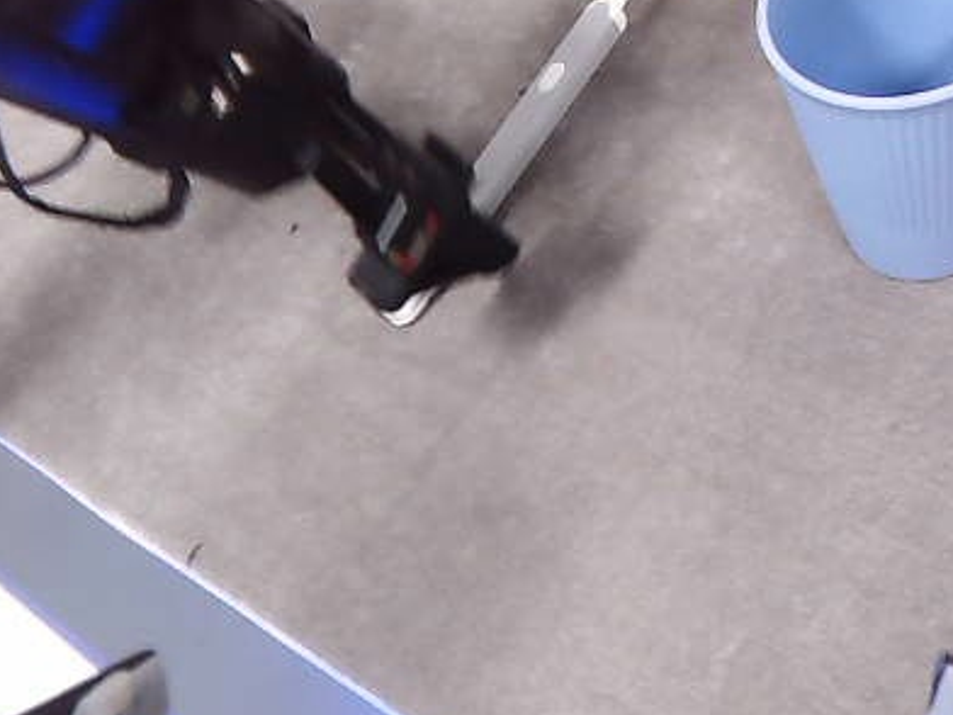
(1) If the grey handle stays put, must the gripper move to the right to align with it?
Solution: Yep
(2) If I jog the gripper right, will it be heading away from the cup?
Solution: Nope
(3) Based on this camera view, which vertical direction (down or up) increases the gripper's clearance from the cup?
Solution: down
